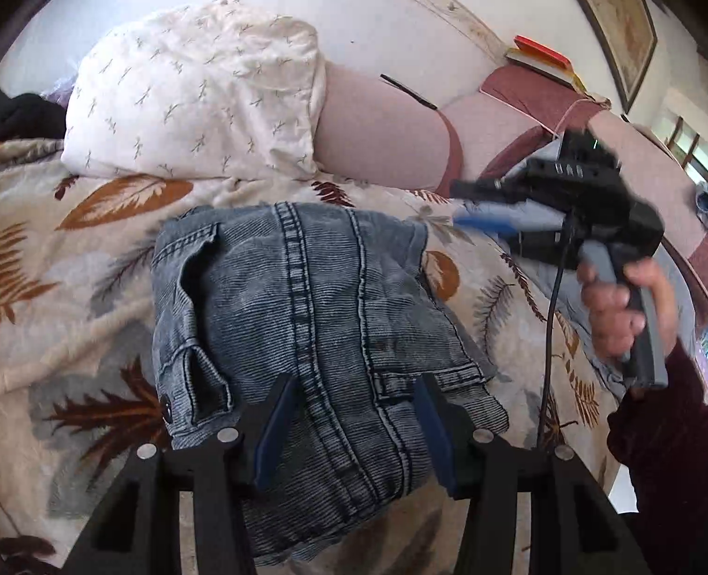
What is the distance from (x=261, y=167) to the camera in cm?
35.2

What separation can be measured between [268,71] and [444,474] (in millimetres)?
463

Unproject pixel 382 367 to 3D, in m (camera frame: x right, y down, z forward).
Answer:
(0.013, 0.037, 0.131)

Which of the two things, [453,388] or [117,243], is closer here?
[453,388]

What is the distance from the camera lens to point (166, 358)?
0.12 metres

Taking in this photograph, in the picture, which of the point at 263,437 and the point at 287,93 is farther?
the point at 287,93

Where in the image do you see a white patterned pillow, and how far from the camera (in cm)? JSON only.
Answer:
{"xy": [196, 92], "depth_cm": 24.4}

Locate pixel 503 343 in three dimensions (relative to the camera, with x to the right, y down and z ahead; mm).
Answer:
(190, 69, 325)

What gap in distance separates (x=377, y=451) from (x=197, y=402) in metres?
0.08

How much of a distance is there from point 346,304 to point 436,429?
76 millimetres

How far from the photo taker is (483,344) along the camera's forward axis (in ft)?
1.01

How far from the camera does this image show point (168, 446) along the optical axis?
0.384 ft

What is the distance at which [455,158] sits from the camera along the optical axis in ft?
2.11

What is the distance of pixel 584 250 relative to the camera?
0.17 meters

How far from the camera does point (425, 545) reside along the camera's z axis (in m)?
0.12

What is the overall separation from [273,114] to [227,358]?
0.33 meters

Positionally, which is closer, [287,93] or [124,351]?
[124,351]

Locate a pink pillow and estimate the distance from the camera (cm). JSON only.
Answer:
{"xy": [383, 129], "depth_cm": 50.5}

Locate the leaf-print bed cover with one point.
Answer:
[80,274]

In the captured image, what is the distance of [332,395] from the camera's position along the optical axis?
0.12 m
